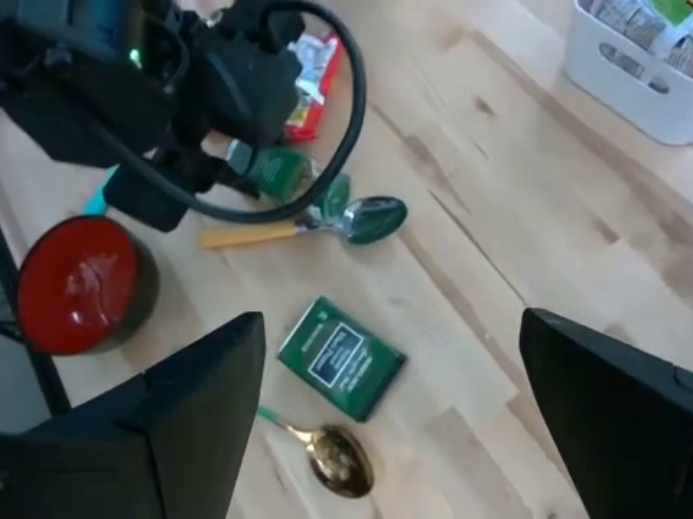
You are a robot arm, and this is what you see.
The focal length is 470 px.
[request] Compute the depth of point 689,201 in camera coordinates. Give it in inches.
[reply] 13.4 in.
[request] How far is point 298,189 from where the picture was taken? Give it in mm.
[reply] 397 mm.
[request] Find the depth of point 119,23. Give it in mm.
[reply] 211 mm.
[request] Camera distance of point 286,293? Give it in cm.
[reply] 39.7 cm.
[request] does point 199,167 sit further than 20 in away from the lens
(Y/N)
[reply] N.
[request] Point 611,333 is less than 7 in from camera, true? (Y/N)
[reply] N.
